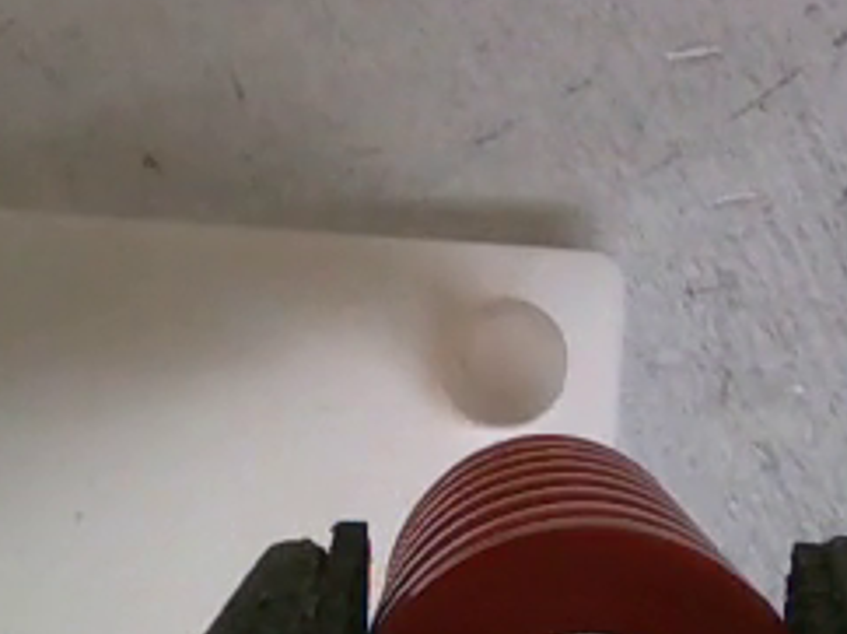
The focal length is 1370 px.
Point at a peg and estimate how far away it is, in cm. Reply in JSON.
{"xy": [505, 355], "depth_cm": 20.4}
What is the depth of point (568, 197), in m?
0.22
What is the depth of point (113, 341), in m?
0.20
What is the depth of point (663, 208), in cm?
22.1
